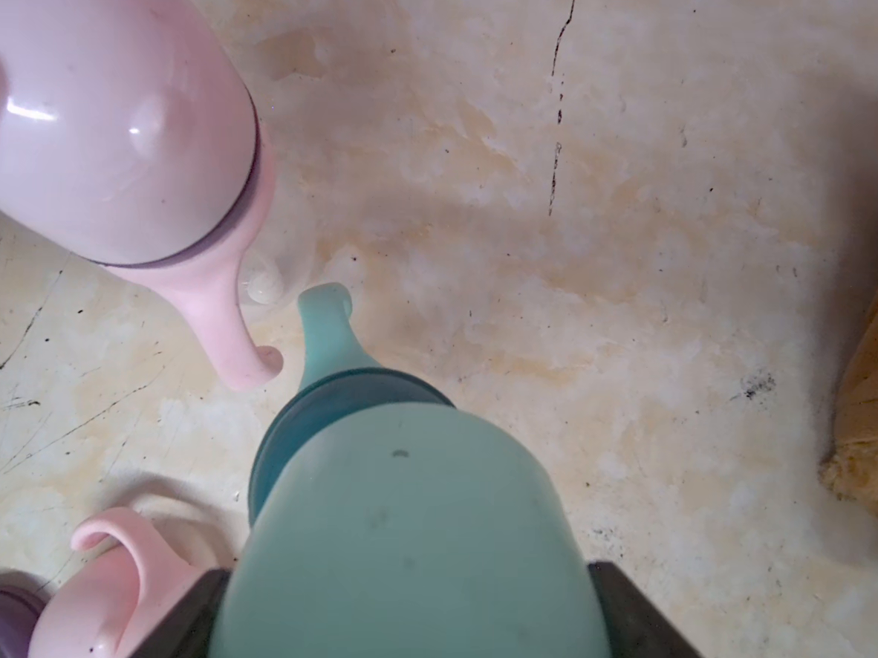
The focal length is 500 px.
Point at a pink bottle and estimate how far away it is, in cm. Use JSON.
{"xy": [74, 90], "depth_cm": 9.9}
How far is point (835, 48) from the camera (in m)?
0.326
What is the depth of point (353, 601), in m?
0.069
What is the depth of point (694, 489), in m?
0.286
